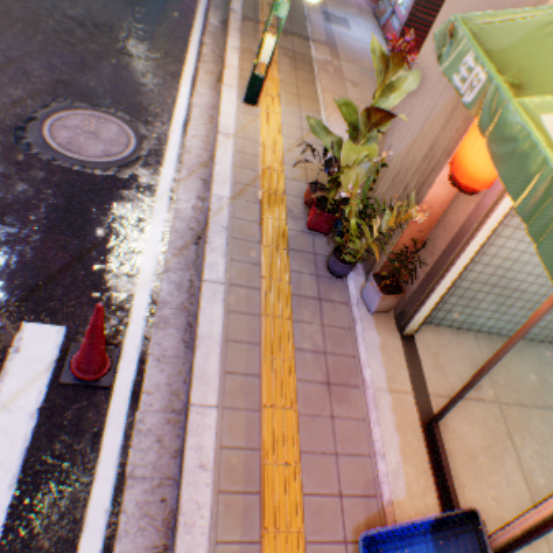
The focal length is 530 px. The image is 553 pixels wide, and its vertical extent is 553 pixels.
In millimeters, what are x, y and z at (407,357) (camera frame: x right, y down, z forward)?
(1437, 860, 5645)

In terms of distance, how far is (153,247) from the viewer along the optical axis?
5944 millimetres

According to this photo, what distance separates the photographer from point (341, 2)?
1291 cm

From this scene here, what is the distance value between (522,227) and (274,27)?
298 inches

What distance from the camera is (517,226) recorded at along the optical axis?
16.2ft

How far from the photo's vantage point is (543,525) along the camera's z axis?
3.53 metres

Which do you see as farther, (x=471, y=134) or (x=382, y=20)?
(x=382, y=20)

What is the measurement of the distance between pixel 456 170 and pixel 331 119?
182 inches

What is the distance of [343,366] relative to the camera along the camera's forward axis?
534cm

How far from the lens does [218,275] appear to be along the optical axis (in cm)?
566

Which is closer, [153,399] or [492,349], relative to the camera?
[153,399]

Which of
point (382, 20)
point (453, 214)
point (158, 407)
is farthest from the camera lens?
point (382, 20)

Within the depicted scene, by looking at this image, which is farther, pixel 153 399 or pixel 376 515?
pixel 153 399

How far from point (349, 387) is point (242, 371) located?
106 centimetres

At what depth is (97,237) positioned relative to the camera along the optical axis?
5.81 meters

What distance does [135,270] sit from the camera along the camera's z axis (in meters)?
5.67

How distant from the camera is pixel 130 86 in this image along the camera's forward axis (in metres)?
7.85

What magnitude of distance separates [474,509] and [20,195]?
526cm

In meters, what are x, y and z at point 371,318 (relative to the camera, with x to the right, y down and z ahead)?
(1.09, 0.45, 5.88)

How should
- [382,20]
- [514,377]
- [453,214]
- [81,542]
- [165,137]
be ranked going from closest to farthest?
1. [81,542]
2. [453,214]
3. [514,377]
4. [165,137]
5. [382,20]

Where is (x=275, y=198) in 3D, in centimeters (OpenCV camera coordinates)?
(2, -103, 678)

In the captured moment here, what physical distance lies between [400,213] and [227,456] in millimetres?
2753

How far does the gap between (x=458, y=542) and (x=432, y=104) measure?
404 cm
